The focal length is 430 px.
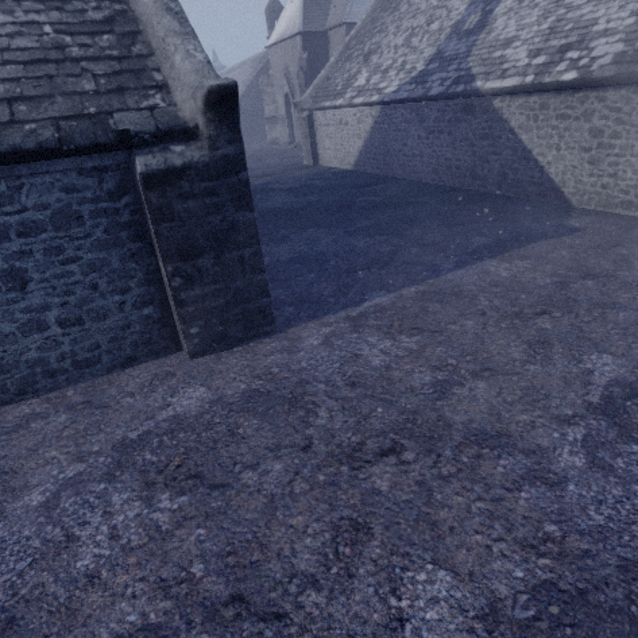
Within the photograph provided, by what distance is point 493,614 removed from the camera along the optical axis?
8.93 ft

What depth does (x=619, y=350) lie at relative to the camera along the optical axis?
4.88 meters

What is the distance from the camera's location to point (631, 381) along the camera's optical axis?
439cm

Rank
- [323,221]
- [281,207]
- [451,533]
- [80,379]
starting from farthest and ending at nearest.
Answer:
[281,207] → [323,221] → [80,379] → [451,533]

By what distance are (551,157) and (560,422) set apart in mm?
8987

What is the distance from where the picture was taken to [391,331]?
19.5 ft

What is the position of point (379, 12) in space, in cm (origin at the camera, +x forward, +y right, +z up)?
(2061, 309, 1550)

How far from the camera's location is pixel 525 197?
1154cm

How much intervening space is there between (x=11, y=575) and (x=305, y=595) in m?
2.24

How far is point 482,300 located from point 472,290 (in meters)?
0.37

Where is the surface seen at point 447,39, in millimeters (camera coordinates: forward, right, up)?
(14287, 4519, 9842)

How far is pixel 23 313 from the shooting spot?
5.22 metres

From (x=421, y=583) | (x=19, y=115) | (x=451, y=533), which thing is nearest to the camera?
(x=421, y=583)

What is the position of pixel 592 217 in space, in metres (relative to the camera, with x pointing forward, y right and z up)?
(9.32, 6.22, 2.31)

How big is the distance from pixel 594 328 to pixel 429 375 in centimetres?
234

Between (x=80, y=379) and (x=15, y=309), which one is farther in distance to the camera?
(x=80, y=379)

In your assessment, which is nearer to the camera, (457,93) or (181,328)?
(181,328)

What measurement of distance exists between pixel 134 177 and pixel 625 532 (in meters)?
5.75

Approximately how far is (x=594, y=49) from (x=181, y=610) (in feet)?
40.6

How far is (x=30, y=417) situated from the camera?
17.2 feet

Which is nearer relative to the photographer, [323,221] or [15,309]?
[15,309]

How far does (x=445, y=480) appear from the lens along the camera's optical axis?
11.9 feet

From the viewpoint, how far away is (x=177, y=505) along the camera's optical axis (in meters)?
3.82
